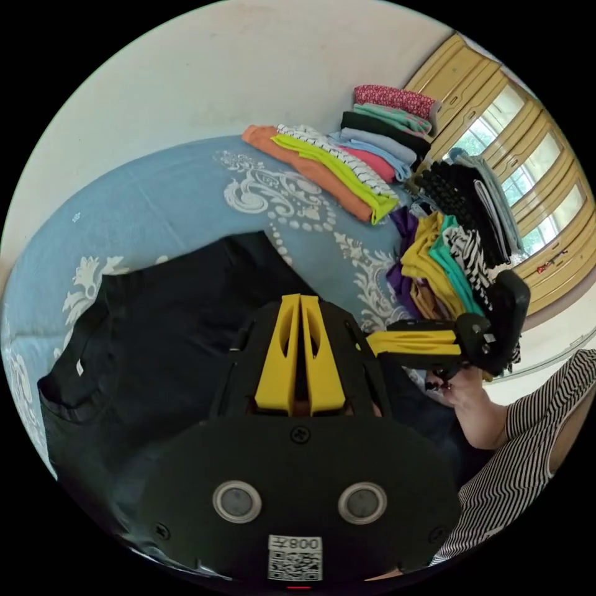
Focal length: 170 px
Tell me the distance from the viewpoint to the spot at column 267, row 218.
About 12.6 in.
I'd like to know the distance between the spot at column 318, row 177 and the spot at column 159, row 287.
About 17.5 in.
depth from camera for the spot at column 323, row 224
About 14.5 in.
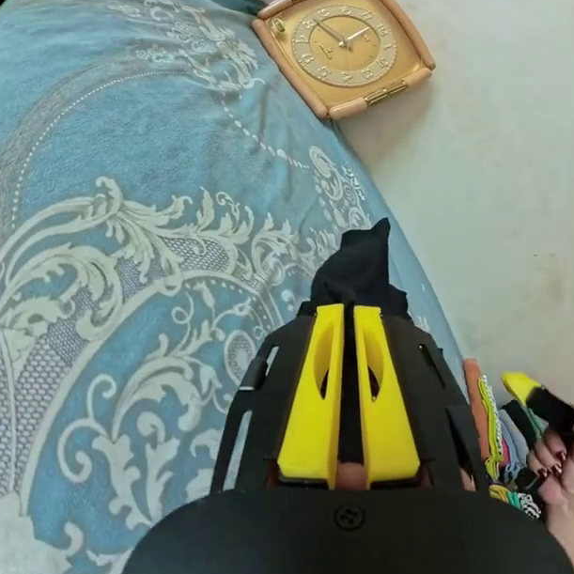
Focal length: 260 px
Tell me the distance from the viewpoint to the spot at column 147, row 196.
About 7.5 in.
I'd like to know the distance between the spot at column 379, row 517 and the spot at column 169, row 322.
About 6.3 in.
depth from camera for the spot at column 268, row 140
About 14.9 in.
